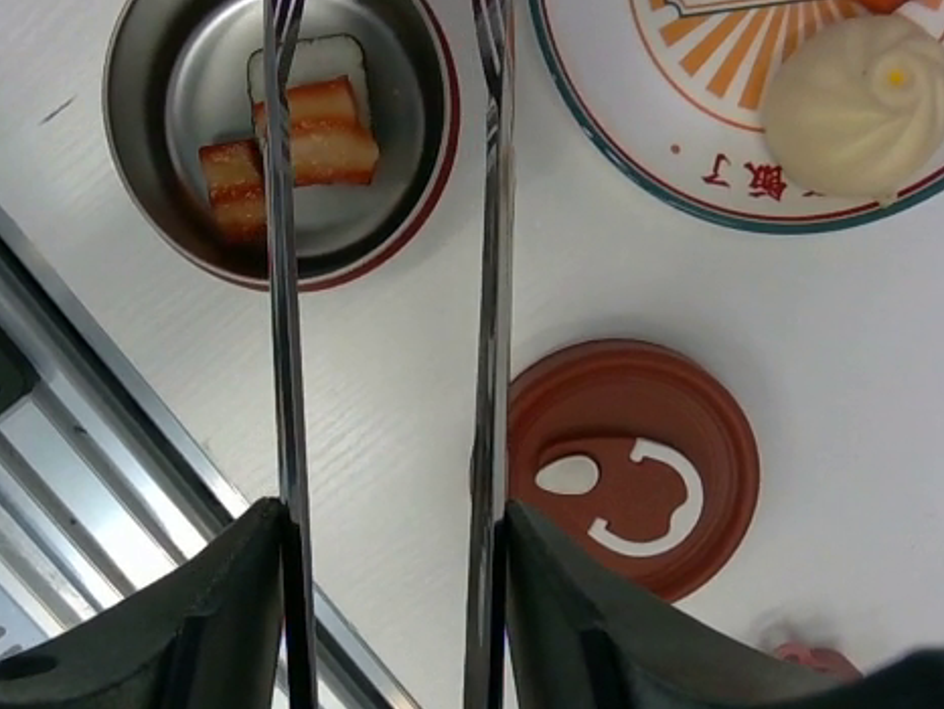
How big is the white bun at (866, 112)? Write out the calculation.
True size ≈ 5.9 cm
Endpoints: (800, 46), (923, 169)
Size in the image = √((923 - 800)² + (169 - 46)²) = 174 px
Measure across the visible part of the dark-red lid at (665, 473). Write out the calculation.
True size ≈ 11.2 cm
Endpoints: (522, 373), (746, 531)
Size in the image = √((746 - 522)² + (531 - 373)²) = 274 px
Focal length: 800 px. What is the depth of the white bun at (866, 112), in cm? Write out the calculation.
Distance from the camera = focal length · true size / size in the image = 800 · 5.9 / 174 = 27.1 cm
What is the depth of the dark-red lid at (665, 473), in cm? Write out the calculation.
Distance from the camera = focal length · true size / size in the image = 800 · 11.2 / 274 = 32.7 cm
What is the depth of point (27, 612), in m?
0.352
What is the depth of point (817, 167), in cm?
26.8
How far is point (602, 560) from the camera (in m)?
0.326
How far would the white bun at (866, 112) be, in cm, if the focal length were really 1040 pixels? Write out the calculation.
Distance from the camera = focal length · true size / size in the image = 1040 · 5.9 / 174 = 35.3 cm
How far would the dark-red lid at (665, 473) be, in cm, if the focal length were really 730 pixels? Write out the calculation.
Distance from the camera = focal length · true size / size in the image = 730 · 11.2 / 274 = 29.8 cm
